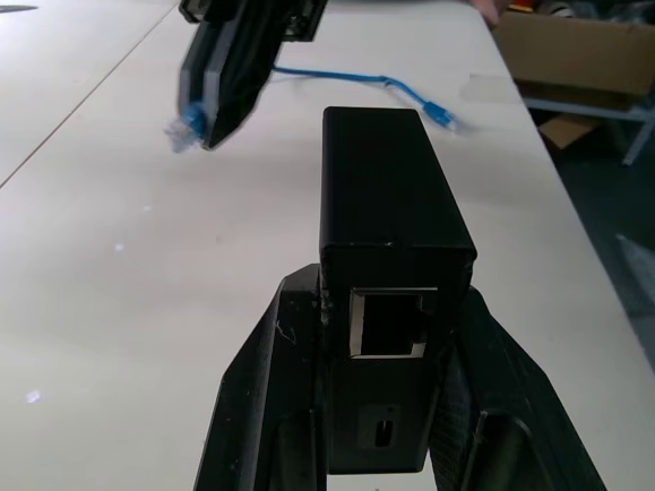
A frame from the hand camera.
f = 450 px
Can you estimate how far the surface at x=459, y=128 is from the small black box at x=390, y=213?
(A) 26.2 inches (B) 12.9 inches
B
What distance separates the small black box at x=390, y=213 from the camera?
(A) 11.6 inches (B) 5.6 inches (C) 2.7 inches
C
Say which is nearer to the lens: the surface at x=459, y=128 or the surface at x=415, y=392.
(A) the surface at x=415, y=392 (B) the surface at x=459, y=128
A
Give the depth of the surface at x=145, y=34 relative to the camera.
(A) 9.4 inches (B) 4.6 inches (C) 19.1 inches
C
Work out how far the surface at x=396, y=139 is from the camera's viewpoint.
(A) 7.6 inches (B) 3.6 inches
B
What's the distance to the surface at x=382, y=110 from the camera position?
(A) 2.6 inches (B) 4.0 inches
B
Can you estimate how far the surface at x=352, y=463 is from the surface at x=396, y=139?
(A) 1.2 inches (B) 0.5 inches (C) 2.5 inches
C
